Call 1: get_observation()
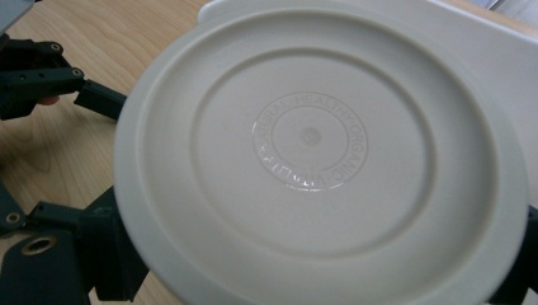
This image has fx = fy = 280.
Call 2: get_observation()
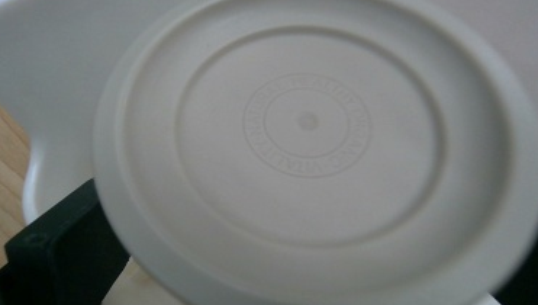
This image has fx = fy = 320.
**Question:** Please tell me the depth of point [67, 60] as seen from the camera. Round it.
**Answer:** 0.09 meters.

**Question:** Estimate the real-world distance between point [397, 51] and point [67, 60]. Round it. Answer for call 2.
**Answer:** 0.09 meters.

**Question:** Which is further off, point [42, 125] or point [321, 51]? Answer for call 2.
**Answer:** Point [42, 125].

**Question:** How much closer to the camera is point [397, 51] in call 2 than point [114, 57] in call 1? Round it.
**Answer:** 0.22 meters.

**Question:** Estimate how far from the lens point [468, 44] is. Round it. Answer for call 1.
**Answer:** 0.18 meters.

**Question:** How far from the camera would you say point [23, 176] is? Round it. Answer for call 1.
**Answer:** 0.20 meters.

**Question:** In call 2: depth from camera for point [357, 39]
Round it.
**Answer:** 0.07 meters.

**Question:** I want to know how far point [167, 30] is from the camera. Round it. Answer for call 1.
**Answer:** 0.31 meters.

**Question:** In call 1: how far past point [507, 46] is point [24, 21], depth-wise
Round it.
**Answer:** 0.15 meters.

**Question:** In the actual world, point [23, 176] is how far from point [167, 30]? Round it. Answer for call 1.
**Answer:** 0.20 meters.

